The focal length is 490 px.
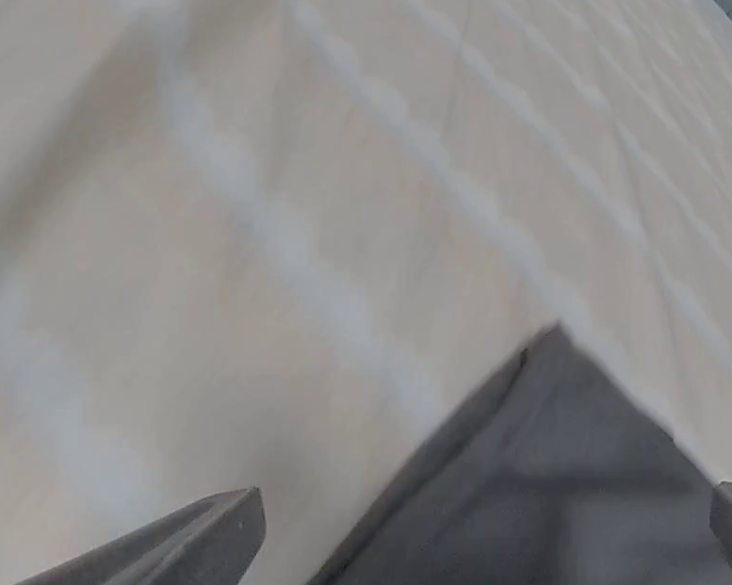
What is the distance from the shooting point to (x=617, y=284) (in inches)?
7.88

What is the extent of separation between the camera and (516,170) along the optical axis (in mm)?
207

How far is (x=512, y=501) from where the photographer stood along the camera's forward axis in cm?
13.4

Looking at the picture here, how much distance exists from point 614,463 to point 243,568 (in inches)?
4.80

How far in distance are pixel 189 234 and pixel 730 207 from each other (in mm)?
351

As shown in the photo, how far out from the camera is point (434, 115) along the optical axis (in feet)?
0.663

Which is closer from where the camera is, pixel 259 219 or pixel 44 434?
pixel 44 434

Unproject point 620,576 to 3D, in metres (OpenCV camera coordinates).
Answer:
(0.077, 0.094, 0.131)

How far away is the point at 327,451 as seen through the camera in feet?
0.425

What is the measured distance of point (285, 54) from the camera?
7.20 inches

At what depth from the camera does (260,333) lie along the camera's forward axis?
13.7cm

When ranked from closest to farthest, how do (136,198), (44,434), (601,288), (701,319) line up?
(44,434) < (136,198) < (601,288) < (701,319)

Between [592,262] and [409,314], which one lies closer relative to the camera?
[409,314]

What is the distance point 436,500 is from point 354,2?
21.6 centimetres

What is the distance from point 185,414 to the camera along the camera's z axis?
122 millimetres

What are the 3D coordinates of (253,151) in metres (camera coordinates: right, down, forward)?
(-0.038, -0.046, 0.159)

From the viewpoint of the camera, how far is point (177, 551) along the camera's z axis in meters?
0.075

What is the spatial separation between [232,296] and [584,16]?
359 mm

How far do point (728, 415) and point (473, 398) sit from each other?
0.150m

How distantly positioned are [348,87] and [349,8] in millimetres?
57

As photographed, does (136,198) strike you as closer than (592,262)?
Yes

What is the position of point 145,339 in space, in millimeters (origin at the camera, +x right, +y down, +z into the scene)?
(-57, 12, 125)

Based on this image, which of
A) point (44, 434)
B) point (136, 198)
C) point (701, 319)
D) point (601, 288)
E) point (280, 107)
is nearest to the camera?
point (44, 434)
